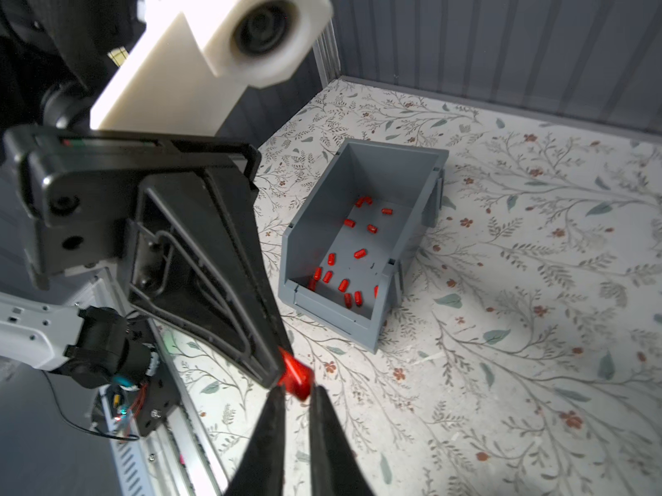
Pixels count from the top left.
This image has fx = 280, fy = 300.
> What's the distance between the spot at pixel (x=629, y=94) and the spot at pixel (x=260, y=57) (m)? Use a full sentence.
In the real scene, the spot at pixel (x=629, y=94) and the spot at pixel (x=260, y=57) are separated by 0.619 metres, point to point.
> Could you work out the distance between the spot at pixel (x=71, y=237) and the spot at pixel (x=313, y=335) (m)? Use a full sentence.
Taking depth into account, the spot at pixel (x=71, y=237) and the spot at pixel (x=313, y=335) are 0.354 metres apart.
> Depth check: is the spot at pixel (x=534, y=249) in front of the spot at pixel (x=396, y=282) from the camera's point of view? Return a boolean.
False
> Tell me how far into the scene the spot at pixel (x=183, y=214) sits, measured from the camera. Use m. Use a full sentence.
The distance between the camera and the spot at pixel (x=183, y=214) comes out to 0.087 metres.
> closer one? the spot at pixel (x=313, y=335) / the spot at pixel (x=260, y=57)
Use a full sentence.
Of the spot at pixel (x=313, y=335) and the spot at pixel (x=260, y=57), nearest the camera position is the spot at pixel (x=260, y=57).
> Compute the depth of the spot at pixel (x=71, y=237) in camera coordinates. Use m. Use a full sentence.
From the lens, the spot at pixel (x=71, y=237) is about 0.084 metres away.
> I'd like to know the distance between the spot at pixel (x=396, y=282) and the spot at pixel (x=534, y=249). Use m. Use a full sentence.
As the crow flies, the spot at pixel (x=396, y=282) to the spot at pixel (x=534, y=249) is 0.215 metres.
